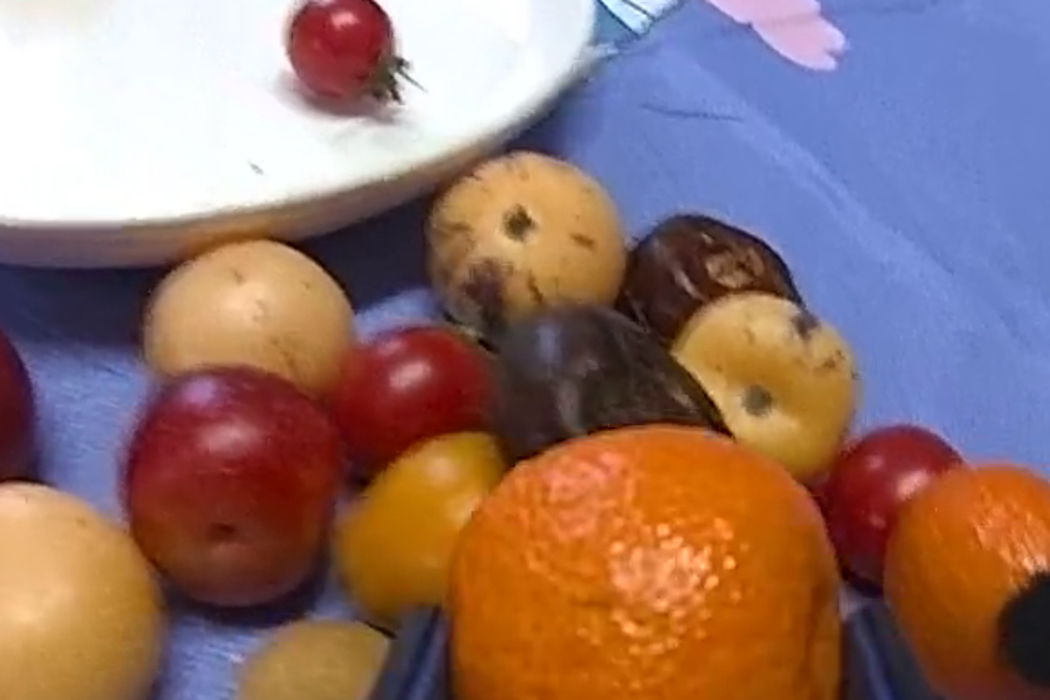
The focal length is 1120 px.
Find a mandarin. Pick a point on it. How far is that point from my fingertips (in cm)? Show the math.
Where the fingertips would meet: pixel (645, 633), depth: about 13.1 cm
Mandarin: pixel (641, 611), depth: about 9.7 cm
Ahead = object depth - fingertip depth = 9.7 - 13.1 = -3.4 cm
Right of the fingertips: about 0.0 cm
Down from the fingertips: about -1.1 cm
Straight-line distance = sqrt(ahead^2 + right^2 + down^2) = sqrt((-3.4)^2 + 0.0^2 + (-1.1)^2) = 3.6 cm
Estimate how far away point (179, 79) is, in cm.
28.8
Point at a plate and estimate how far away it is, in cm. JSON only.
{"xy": [84, 110], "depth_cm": 26.9}
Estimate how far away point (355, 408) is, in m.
0.20
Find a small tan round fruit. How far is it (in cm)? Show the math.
Pixel: (772, 364)
Edge pixels: (691, 320), (849, 425)
Size in pixels = sqrt((849 - 691)^2 + (425 - 320)^2) = 190 px
Actual size: about 3.7 cm
Depth = focal length * actual size / size in pixels = 1120 * 3.7 / 190 = 21.8 cm
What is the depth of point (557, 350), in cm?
16.7
